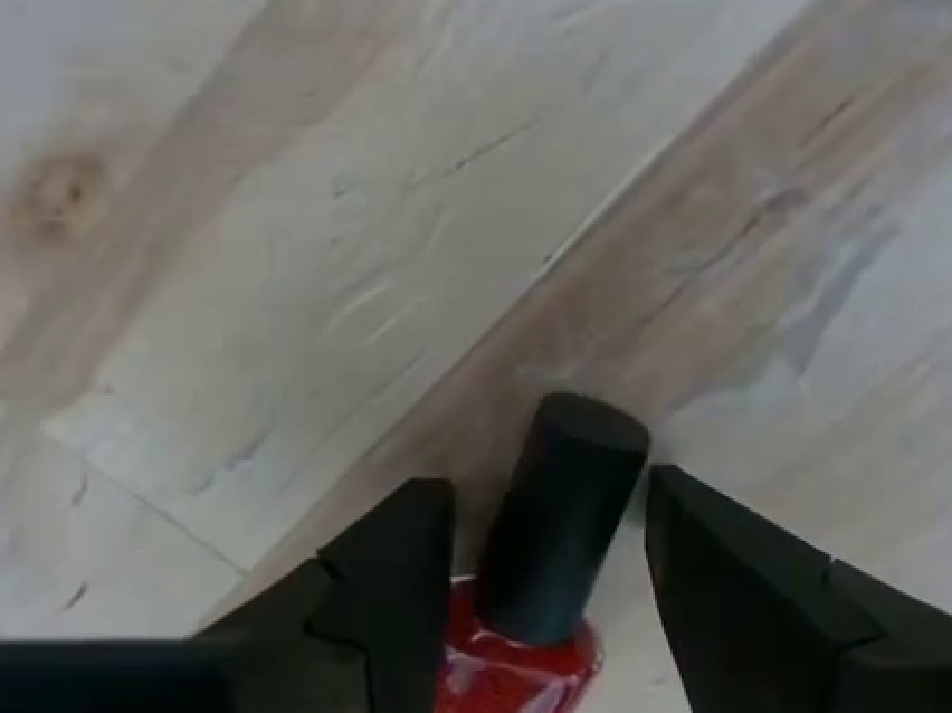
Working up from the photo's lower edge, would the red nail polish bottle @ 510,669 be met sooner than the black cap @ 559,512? yes
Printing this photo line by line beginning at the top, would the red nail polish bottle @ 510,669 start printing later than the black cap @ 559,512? yes
